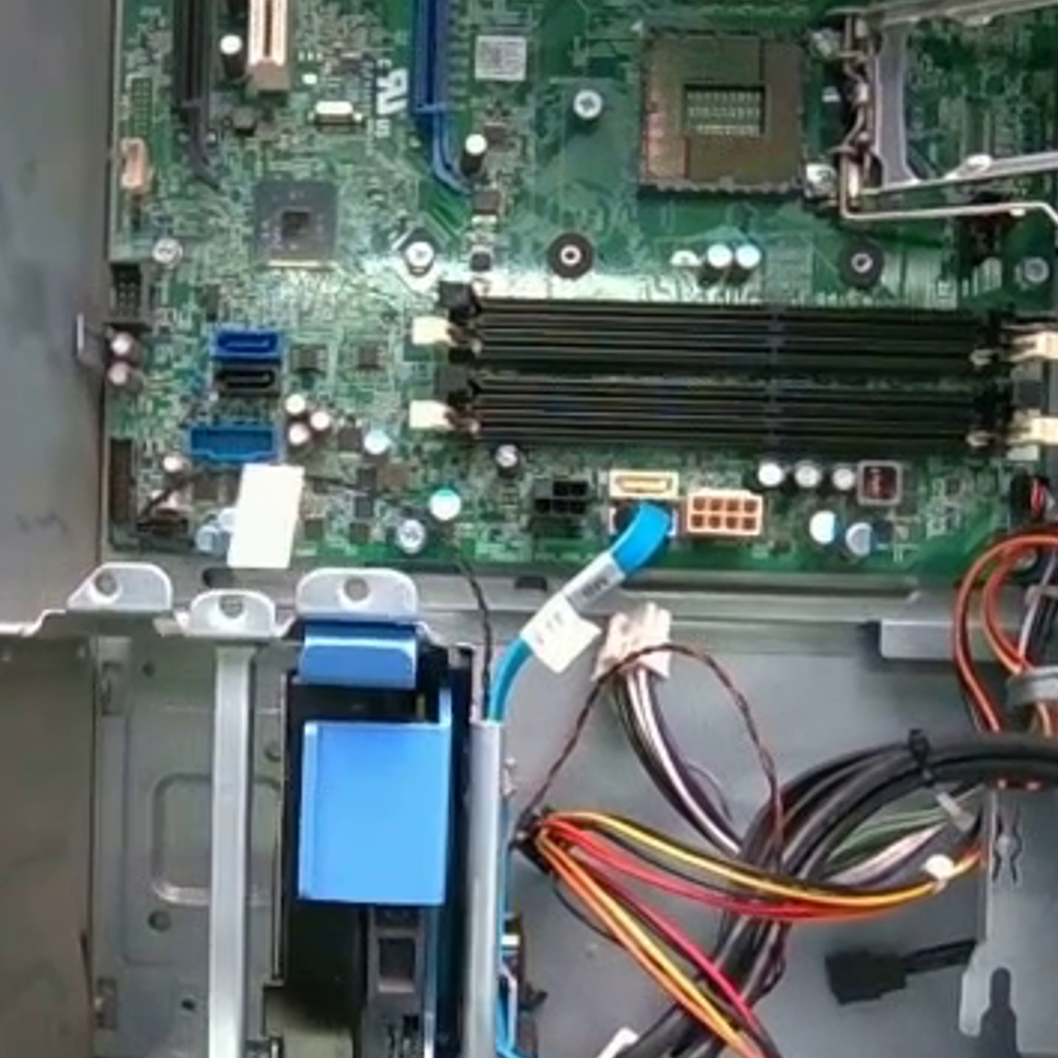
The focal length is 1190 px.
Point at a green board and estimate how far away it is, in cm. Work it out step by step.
Position in the image: (551, 58)
Edge pixels: (115, 255), (1050, 255)
Size in pixels = 1050 - 115 = 935 px
Actual size ≈ 24.2 cm
Distance = focal length × actual size / size in pixels = 1190 × 24.2 / 935 = 30.8 cm
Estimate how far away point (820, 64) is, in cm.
30.1
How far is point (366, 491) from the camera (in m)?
0.308
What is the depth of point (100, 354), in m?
0.303
